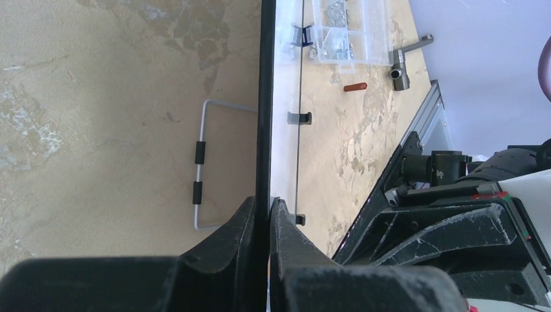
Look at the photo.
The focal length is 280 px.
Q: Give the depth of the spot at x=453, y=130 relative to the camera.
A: It's 85.4 centimetres away.
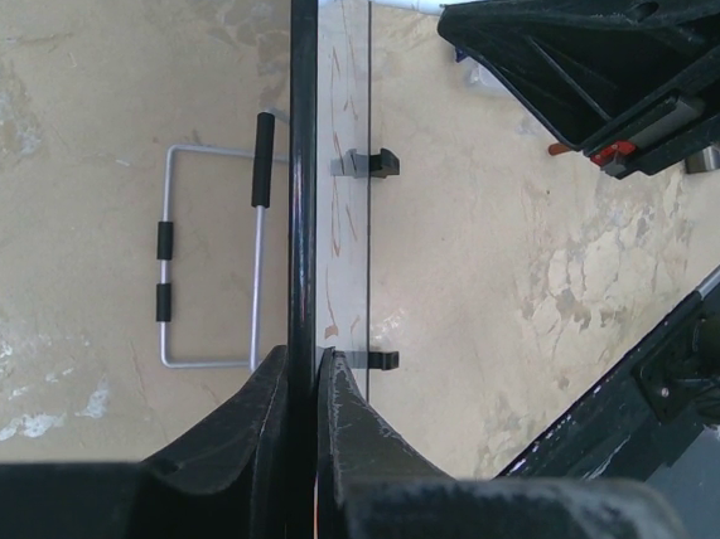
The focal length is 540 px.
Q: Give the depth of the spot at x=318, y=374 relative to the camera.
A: It's 12.0 centimetres away.
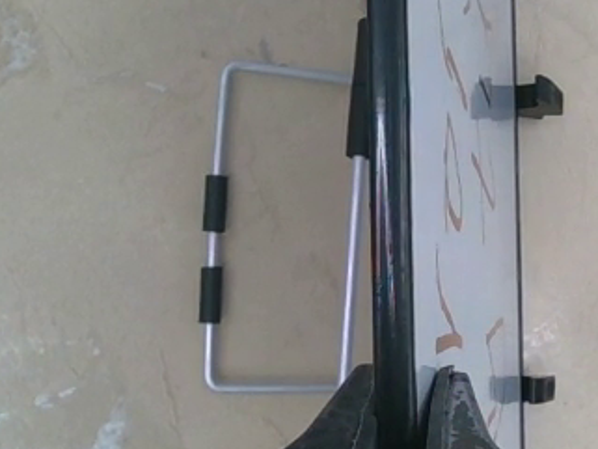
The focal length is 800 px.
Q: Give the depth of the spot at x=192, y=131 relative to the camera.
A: It's 38.9 centimetres away.
